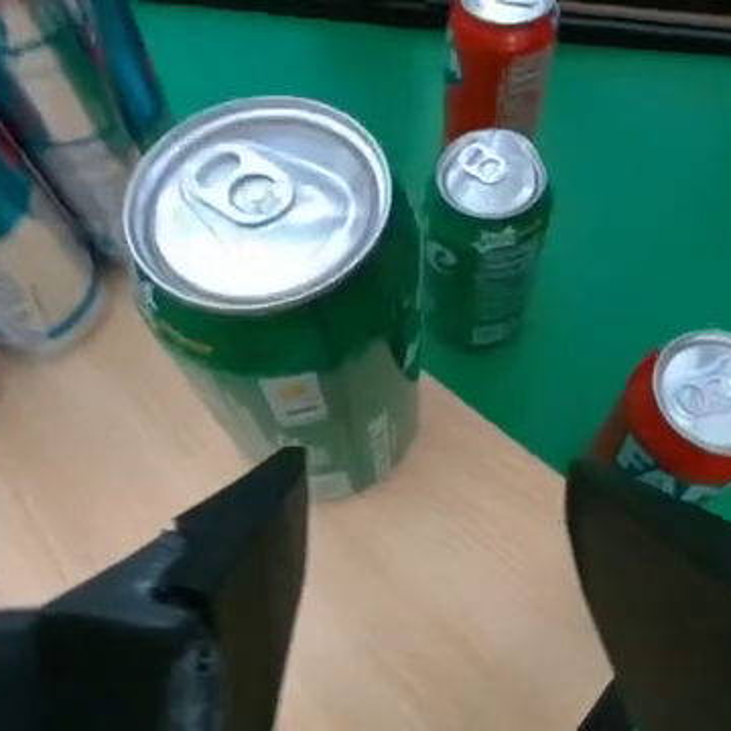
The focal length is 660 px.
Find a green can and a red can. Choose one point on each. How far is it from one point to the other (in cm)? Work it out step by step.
Green can: pixel (269, 220), depth ≈ 12.8 cm
Red can: pixel (697, 427), depth ≈ 25.9 cm
Difference across the image ≈ 15.8 cm
Depth difference = 25.9 − 12.8 = 13.1 cm
Straight-line distance = √(difference across the image² + depth difference²) = √(15.8² + 13.1²) = 20.5 cm
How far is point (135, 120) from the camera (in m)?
0.213
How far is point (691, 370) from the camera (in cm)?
26.8
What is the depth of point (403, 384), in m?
0.175
